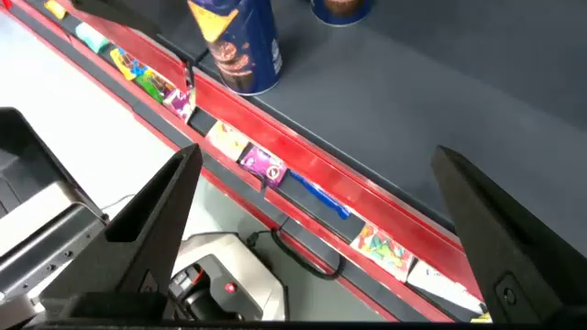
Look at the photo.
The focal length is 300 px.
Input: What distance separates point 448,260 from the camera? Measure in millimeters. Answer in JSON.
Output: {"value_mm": 246}
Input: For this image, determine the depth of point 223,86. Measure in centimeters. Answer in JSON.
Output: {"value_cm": 31.5}
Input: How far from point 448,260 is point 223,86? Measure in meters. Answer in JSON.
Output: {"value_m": 0.265}
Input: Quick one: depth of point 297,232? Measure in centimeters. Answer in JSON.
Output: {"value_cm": 106.0}
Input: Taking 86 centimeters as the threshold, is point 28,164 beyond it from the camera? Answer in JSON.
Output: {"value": false}
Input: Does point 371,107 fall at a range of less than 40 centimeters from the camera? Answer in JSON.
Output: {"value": true}
